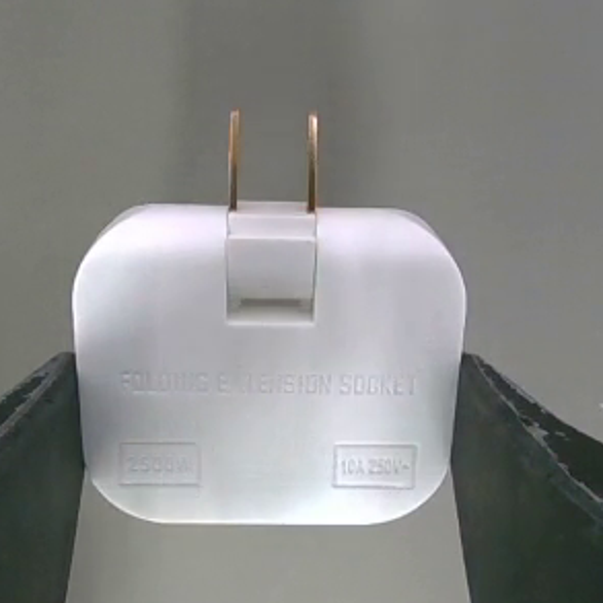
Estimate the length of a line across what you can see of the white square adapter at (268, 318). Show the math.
Actual size ≈ 6.4 cm
Edges: (75, 318), (464, 318)
Size in pixels = 464 - 75 = 389 px
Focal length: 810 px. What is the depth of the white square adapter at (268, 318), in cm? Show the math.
Distance = focal length × actual size / size in pixels = 810 × 6.4 / 389 = 13.3 cm
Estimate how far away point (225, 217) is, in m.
0.131
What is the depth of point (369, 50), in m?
0.202
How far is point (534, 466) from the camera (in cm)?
9.5
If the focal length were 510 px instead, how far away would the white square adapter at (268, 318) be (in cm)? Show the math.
Distance = focal length × actual size / size in pixels = 510 × 6.4 / 389 = 8.4 cm
